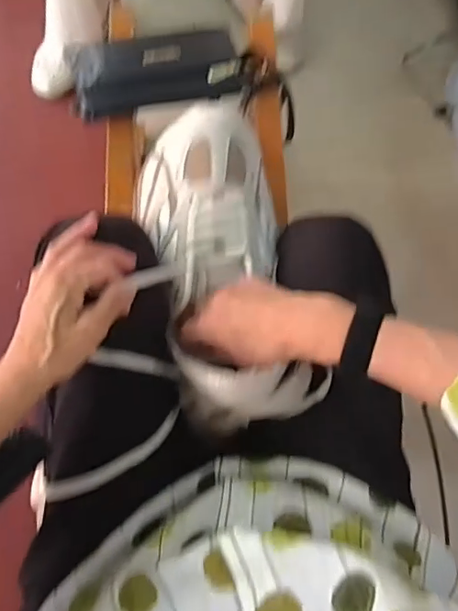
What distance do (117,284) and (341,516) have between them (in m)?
0.264

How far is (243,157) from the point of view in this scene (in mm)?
526

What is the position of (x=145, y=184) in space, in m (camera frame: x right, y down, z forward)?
(-0.093, -0.135, 0.562)

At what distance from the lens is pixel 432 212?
1075 millimetres

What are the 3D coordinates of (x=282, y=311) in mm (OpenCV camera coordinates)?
(44, 4, 427)

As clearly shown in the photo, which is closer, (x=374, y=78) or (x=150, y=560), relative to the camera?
(x=150, y=560)

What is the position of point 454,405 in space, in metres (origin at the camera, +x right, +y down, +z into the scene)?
(0.156, 0.068, 0.364)

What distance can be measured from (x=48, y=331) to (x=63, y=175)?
2.196 feet

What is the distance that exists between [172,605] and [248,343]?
192mm

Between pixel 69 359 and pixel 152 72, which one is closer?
pixel 69 359

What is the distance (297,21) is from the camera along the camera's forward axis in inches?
31.32

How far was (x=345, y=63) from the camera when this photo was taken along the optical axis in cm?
108.8

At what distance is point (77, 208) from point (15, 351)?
2.190ft

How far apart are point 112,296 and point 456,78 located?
3.258ft

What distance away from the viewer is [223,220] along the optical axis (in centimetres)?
50.8

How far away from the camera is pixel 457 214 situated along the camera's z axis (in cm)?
105.2

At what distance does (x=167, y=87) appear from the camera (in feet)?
1.967

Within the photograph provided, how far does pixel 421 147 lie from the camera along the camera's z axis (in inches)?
41.88

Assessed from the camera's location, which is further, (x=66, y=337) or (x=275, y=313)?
(x=275, y=313)

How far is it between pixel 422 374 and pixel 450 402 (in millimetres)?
25

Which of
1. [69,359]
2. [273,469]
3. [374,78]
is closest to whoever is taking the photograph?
[69,359]

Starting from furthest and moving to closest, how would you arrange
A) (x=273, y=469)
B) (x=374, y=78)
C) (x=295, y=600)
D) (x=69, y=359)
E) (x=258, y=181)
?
(x=374, y=78), (x=258, y=181), (x=273, y=469), (x=69, y=359), (x=295, y=600)

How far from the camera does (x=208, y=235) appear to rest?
0.503 metres
